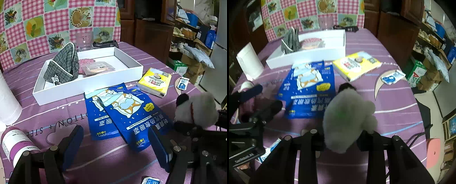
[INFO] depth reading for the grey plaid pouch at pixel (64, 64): 22.5 cm.
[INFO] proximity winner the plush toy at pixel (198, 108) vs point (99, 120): The plush toy at pixel (198, 108).
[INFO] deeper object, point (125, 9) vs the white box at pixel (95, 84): Point (125, 9).
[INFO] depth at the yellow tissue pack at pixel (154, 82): 23.4 cm.
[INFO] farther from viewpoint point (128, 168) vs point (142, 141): Point (142, 141).
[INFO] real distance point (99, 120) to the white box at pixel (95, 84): 8.5 cm.
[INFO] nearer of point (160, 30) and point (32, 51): Point (32, 51).
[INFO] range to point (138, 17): 53.5 cm.
